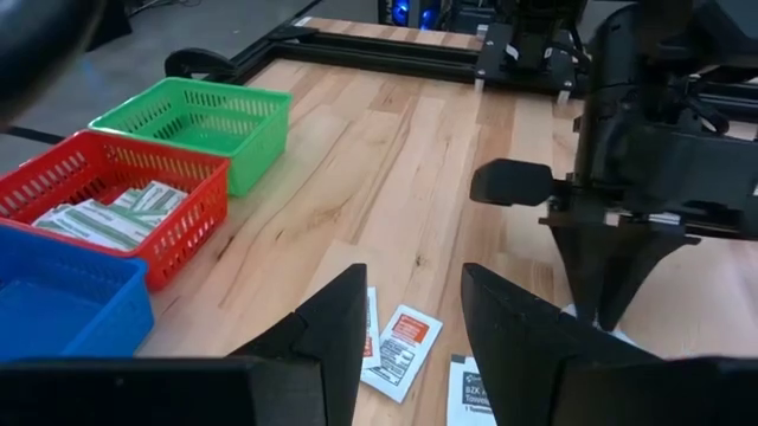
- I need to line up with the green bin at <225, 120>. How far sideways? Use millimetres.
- Left by 182 mm.
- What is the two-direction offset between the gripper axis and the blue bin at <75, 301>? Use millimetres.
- Left by 227 mm, down by 92 mm.
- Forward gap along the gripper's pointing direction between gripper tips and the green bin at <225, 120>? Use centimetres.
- 33.2 cm.
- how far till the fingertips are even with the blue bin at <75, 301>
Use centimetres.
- 13.4 cm.
